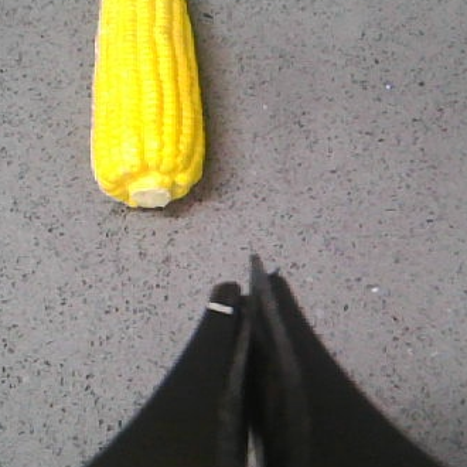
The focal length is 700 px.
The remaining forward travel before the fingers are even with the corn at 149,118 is 19 centimeters.
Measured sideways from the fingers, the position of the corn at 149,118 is 4 centimeters to the left.
